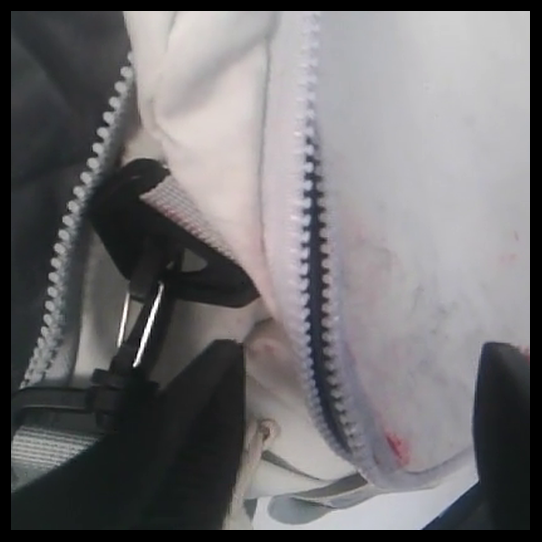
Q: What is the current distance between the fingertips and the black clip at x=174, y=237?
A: 52 mm
